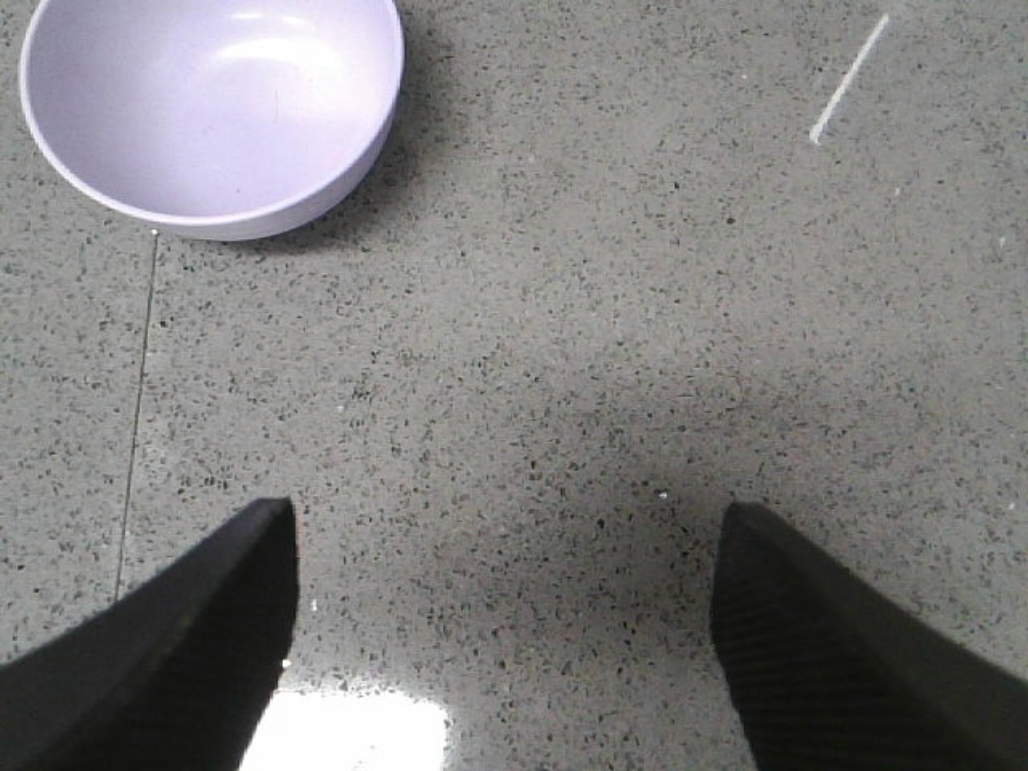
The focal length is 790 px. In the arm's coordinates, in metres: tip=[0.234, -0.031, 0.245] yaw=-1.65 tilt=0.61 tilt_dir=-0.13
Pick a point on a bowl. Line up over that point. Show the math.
Bowl: at (227, 119)
Spot straight below the gripper: (482, 557)
Error right in the picture ~ -0.110 m
Error up in the picture ~ 0.175 m
Picture right, in the arm's axes = (cos(yaw), sin(yaw)) = (cos(-1.65), sin(-1.65)) = (-0.079, -0.997)
Picture up, in the arm's axes = (-sin(yaw), cos(yaw)) = (0.997, -0.079)
Move = error right * picture right + error up * picture up = -0.110 * (-0.079, -0.997) + 0.175 * (0.997, -0.079) = (0.183, 0.096) m
New position = tip + move = (0.234, -0.031) + (0.183, 0.096) = (0.417, 0.065) m
Distance to move = sqrt(0.183**2 + 0.096**2) = 0.207 m
Lined up before moving (within 0.02 m)? 0.207 >= 0.02, so no
